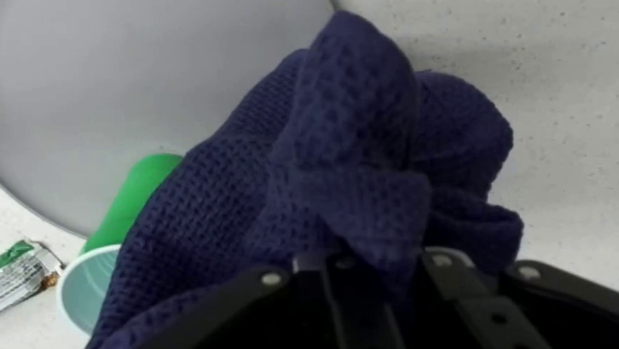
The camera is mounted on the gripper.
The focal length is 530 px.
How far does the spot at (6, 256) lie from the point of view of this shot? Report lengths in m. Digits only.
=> 0.408
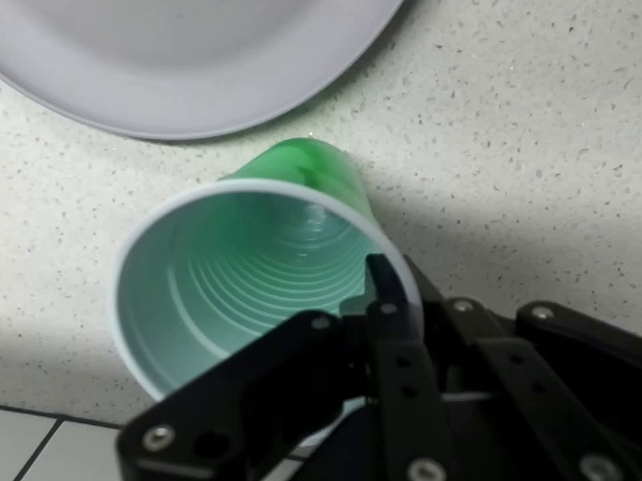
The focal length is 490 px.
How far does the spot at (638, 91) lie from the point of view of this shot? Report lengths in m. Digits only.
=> 0.237
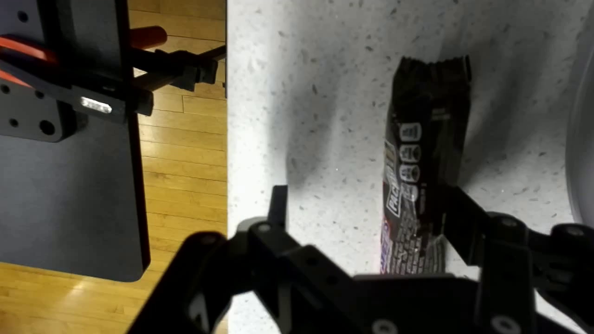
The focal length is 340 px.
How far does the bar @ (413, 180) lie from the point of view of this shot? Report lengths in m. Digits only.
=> 0.141
